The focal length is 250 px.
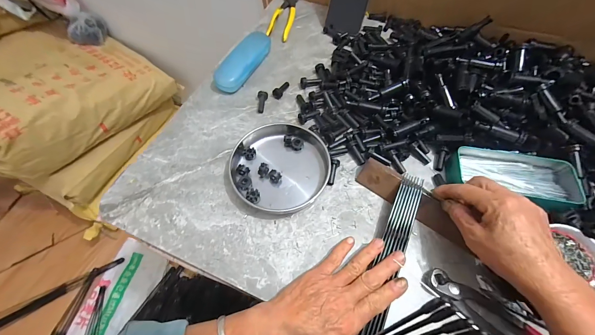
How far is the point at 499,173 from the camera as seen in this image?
371 mm

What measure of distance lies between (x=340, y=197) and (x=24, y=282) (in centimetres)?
154.2

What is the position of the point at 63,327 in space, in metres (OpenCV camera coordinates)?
(-0.877, 0.601, 0.951)

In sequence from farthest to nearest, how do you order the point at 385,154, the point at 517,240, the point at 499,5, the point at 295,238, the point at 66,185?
1. the point at 66,185
2. the point at 499,5
3. the point at 385,154
4. the point at 295,238
5. the point at 517,240

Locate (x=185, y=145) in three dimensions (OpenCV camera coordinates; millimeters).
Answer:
(-178, -36, 404)

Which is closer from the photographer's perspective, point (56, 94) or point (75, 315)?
point (56, 94)

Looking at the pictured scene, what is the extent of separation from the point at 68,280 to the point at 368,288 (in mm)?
1313

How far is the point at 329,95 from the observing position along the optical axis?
0.44 m

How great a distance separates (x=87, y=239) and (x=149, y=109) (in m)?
0.57

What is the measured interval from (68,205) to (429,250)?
1.13m

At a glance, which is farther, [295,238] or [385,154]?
[385,154]

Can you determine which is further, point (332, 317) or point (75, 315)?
point (75, 315)

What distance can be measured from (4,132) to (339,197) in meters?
0.96

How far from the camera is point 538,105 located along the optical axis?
370mm

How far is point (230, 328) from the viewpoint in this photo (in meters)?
0.25

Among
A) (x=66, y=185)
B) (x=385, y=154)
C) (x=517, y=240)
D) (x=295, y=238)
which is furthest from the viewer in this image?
(x=66, y=185)

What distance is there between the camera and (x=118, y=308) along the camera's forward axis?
97.4cm

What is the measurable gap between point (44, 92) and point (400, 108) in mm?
1053

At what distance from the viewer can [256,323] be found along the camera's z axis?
251mm

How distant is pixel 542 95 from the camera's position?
0.37 meters

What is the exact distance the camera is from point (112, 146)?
3.157ft

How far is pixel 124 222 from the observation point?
34.3cm

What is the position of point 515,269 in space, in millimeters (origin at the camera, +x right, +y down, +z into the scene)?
(202, 95, 236)
